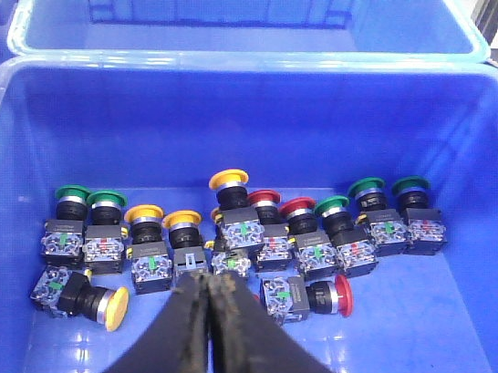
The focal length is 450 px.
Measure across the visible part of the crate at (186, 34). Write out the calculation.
Physical size ≈ 42.3 cm
Edges: (9, 35), (480, 35)
Size in the image = 480 − 9 = 471 px
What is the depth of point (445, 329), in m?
0.409
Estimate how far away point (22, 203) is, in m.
0.369
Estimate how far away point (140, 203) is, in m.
0.469
